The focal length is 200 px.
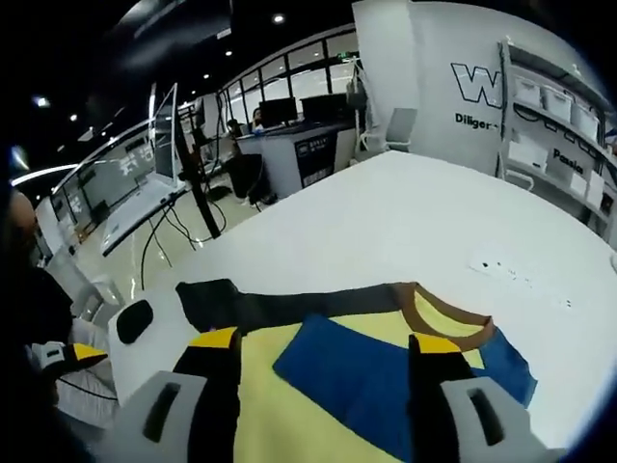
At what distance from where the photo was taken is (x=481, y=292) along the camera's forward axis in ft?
0.712

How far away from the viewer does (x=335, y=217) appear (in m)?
0.414

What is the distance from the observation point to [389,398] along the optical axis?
14.2 cm

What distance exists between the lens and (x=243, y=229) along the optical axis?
425 mm

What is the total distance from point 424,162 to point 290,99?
232.3cm

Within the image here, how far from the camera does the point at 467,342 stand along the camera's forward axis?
0.167m

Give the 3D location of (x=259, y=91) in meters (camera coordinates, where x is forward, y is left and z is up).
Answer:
(3.593, 1.370, 3.473)

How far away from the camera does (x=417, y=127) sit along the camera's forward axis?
6.229ft

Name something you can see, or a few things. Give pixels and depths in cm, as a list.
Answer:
- collar (449,318): 19.8 cm

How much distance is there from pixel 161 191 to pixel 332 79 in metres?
3.463

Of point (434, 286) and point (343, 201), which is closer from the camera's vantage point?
point (434, 286)

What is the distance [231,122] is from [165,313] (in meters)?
4.192

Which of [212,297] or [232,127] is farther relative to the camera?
[232,127]

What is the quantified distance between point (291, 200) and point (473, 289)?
442mm

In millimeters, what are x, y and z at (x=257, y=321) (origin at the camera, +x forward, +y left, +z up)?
(235, 77, -101)

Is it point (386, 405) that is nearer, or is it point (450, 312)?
point (386, 405)

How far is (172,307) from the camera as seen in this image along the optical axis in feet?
0.867

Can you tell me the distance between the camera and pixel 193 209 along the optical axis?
2536 millimetres
